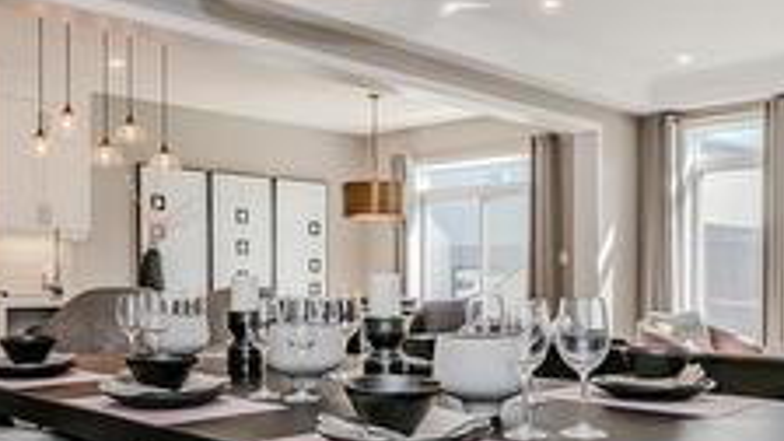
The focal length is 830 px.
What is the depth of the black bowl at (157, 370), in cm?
203.3
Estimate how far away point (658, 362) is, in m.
2.023
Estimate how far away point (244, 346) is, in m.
2.400
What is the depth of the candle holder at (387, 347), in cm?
237.7
